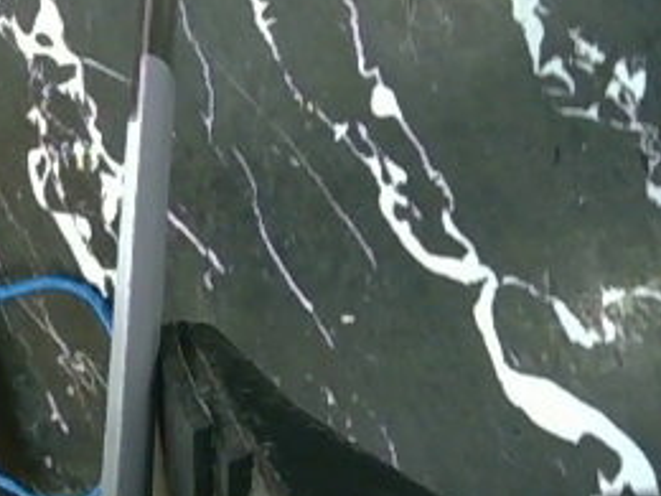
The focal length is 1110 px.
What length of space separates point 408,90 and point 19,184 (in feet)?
0.567

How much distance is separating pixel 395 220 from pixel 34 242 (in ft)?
0.533

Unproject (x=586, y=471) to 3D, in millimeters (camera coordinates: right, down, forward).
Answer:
(49, 45, 238)

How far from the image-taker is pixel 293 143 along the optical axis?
260 millimetres

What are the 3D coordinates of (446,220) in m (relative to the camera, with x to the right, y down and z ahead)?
(0.022, -0.006, 0.238)

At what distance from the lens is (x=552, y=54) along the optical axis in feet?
0.680

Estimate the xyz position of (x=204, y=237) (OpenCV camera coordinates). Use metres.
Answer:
(-0.034, -0.003, 0.296)

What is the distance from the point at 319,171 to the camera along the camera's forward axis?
258mm

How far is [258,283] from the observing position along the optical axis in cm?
28.9

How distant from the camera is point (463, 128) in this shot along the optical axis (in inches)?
8.90

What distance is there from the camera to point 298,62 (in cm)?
25.0

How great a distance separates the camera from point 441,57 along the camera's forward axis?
223mm

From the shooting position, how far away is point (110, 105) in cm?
30.4

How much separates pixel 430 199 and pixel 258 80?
2.05 inches

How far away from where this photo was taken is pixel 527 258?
22.8 centimetres

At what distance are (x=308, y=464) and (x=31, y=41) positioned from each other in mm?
257

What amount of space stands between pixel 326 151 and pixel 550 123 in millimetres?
57

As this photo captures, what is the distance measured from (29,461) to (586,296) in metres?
0.275
